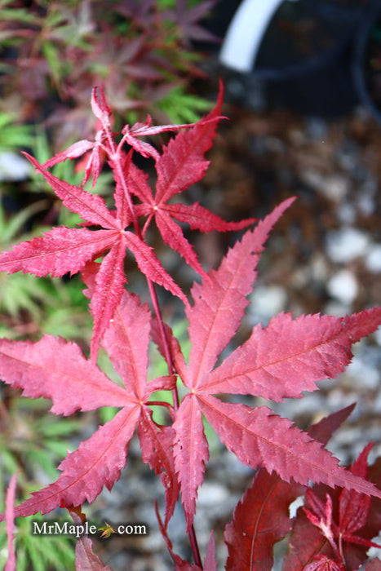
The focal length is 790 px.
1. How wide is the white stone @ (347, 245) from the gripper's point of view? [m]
0.027
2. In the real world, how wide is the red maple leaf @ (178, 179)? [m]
0.044
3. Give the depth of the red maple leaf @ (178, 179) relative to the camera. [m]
0.205
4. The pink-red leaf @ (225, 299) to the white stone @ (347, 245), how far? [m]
0.293
